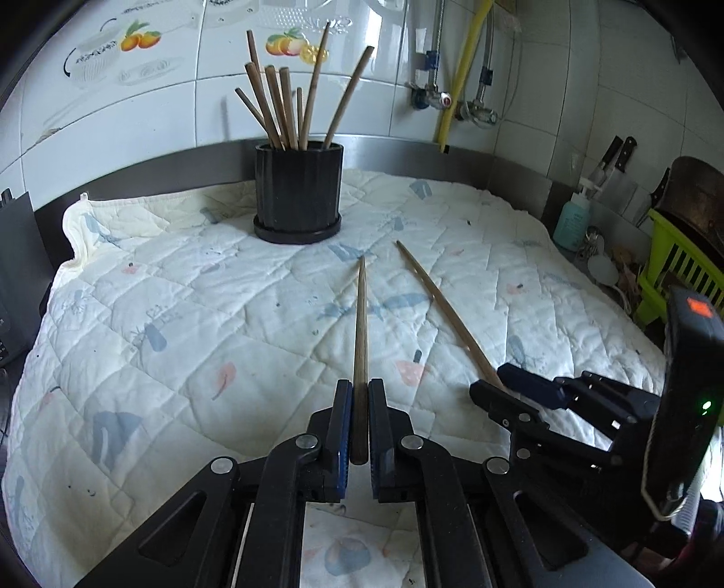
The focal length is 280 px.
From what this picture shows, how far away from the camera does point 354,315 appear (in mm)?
226

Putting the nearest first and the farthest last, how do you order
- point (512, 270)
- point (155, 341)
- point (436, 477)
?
point (436, 477) → point (155, 341) → point (512, 270)

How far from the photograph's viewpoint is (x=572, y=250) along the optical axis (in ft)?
1.517

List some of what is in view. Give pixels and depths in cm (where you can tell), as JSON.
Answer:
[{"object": "black holder", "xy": [297, 192], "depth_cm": 27.7}, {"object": "green rack", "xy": [679, 267]}]

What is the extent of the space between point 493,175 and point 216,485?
75.6 centimetres

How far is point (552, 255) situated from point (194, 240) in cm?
54.5

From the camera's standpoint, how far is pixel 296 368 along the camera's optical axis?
0.589 ft

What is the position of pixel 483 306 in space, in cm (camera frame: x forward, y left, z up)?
(25.4, -11.8, 0.8)

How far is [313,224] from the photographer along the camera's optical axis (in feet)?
1.014

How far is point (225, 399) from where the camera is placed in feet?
0.503

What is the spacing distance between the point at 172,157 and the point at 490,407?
0.453 meters

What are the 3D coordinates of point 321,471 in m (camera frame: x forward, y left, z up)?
(0.070, 0.012, -0.045)

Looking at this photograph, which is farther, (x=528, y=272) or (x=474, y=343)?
(x=528, y=272)

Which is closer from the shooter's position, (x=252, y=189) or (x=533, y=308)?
(x=533, y=308)

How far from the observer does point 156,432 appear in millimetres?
125

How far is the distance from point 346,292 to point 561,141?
62.3 cm

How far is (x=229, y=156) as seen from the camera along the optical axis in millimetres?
318

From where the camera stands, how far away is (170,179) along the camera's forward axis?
0.945 feet
